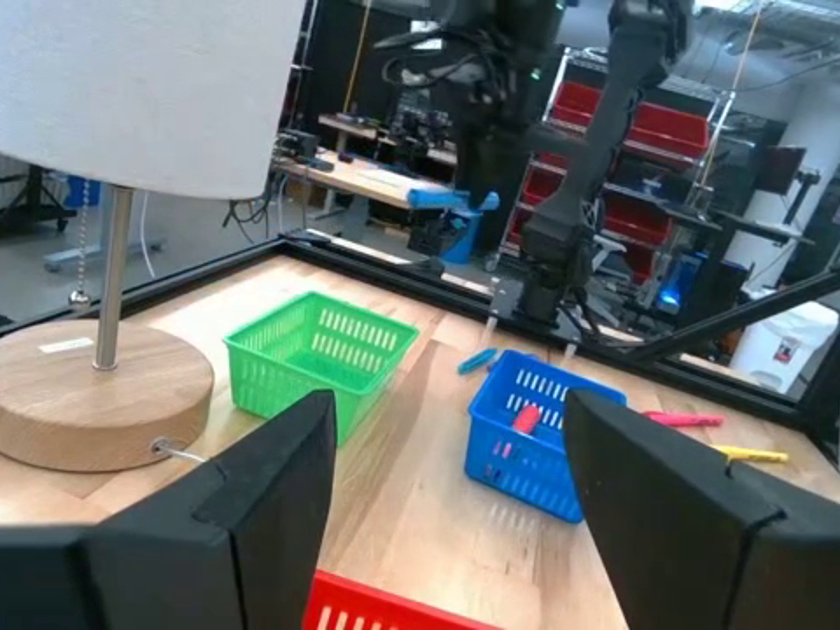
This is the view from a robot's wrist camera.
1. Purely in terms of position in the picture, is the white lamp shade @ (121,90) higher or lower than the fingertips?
higher
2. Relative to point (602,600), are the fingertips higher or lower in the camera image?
higher
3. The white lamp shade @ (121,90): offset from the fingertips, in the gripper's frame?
left: 14.2 cm; up: 6.7 cm; forward: 18.5 cm
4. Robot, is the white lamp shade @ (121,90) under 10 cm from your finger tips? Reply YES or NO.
NO
